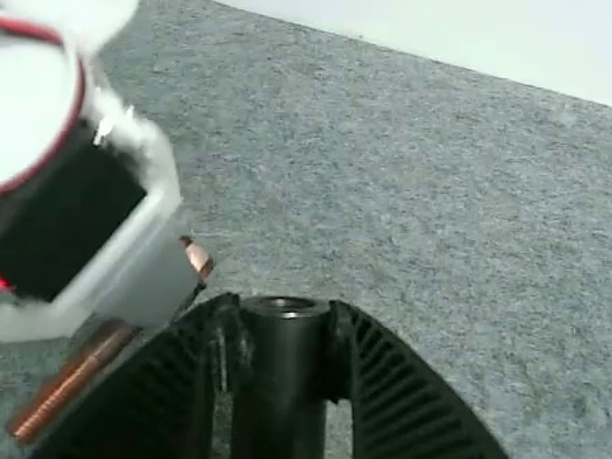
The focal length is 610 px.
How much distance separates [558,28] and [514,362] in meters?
0.248

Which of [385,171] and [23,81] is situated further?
[385,171]

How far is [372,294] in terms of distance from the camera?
0.262 meters

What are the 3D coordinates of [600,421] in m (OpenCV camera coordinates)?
(0.106, 0.069, 0.224)

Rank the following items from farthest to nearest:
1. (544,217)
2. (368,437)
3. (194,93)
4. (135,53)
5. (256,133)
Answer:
(135,53), (194,93), (256,133), (544,217), (368,437)

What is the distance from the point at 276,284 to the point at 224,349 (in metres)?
0.145

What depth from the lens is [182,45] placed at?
428 mm

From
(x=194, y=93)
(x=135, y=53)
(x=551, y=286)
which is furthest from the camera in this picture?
(x=135, y=53)

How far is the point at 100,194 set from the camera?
11.5cm

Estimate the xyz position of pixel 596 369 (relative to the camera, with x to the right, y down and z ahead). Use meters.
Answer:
(0.113, 0.054, 0.241)

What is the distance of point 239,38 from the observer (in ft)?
1.447

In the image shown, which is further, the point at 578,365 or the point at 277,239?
the point at 277,239

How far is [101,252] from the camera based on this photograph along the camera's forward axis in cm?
12.1

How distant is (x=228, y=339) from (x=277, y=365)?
10 millimetres

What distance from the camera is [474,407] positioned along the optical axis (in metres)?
0.225

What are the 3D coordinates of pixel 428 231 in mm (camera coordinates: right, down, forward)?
(59, 1, 296)

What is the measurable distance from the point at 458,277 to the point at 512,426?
7.2 centimetres

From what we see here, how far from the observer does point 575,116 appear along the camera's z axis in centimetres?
38.6

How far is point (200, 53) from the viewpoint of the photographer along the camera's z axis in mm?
420

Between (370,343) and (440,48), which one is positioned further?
(440,48)

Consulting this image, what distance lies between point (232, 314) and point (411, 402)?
3.8 centimetres

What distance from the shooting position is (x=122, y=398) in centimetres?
9.5
